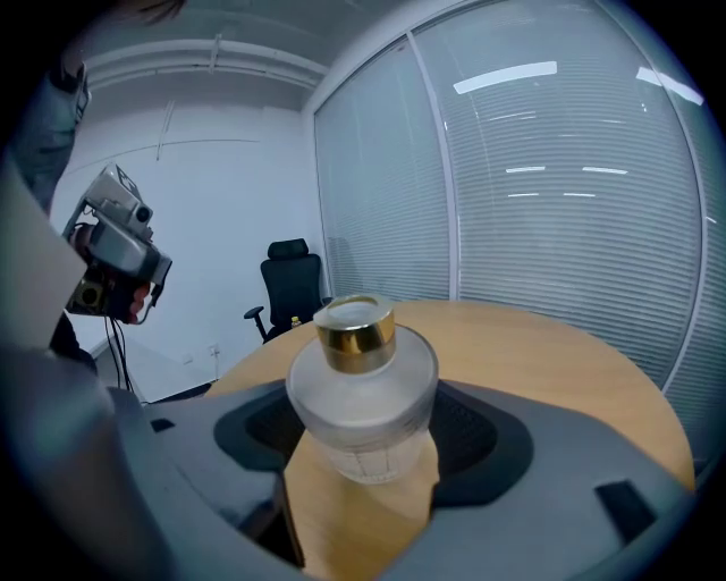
the point at (296, 146) camera distance:
132 centimetres
closest to lens, the point at (456, 167) or the point at (334, 174):
The point at (456, 167)
lens-to-point at (492, 179) distance:
50 centimetres
